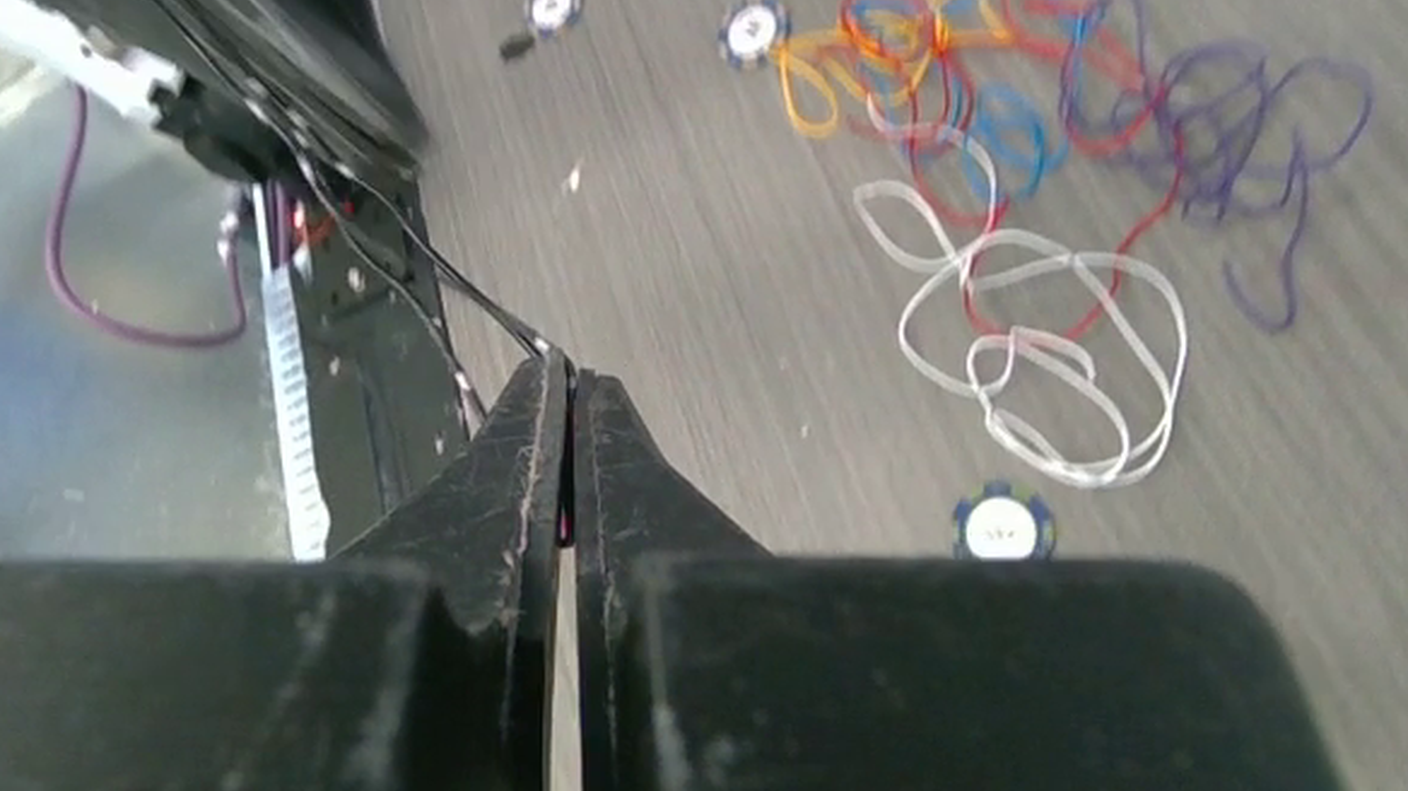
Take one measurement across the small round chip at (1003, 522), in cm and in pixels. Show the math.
Physical size ≈ 3.7 cm
Endpoints: (955, 522), (1052, 522)
Apparent size = 1052 - 955 = 97 px
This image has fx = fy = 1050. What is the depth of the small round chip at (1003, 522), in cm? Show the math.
Depth = focal length · physical size / apparent size = 1050 · 3.7 / 97 = 40.1 cm
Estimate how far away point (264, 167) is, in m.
0.584
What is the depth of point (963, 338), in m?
0.456
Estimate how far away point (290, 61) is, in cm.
19.0
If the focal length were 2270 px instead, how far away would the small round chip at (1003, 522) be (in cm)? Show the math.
Depth = focal length · physical size / apparent size = 2270 · 3.7 / 97 = 86.6 cm
